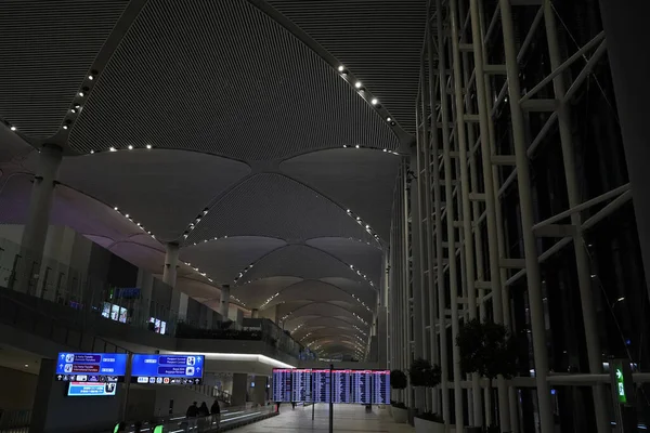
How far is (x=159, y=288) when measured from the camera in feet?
106

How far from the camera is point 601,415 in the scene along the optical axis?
20.0 ft

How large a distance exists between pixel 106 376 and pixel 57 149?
14655mm

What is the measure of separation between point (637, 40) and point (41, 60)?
21219 mm

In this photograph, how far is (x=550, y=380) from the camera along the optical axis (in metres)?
6.34

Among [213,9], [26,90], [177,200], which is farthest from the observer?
[177,200]

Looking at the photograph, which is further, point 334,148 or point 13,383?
point 334,148

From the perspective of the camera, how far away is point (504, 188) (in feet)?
32.9

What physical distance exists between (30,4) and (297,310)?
5663 centimetres

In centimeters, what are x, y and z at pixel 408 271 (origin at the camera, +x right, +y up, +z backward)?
(360, -235, -2269)

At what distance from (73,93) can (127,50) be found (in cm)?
354

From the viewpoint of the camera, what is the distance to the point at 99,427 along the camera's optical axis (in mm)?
16266

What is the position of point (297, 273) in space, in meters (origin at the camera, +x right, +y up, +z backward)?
(-2.63, -5.42, -50.34)

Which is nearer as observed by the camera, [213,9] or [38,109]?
[213,9]

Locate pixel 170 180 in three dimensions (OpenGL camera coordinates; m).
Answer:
(-8.97, 2.11, -30.72)

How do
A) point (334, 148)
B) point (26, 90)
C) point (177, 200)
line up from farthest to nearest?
point (177, 200), point (334, 148), point (26, 90)

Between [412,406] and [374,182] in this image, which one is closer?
[412,406]

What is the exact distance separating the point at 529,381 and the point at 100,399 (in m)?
13.3

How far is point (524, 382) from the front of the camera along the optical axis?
885 cm

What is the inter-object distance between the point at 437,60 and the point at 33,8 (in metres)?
13.2

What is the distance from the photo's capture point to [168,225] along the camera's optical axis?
119 ft

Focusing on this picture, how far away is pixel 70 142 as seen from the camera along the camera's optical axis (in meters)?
24.4

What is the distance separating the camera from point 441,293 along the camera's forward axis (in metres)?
13.5
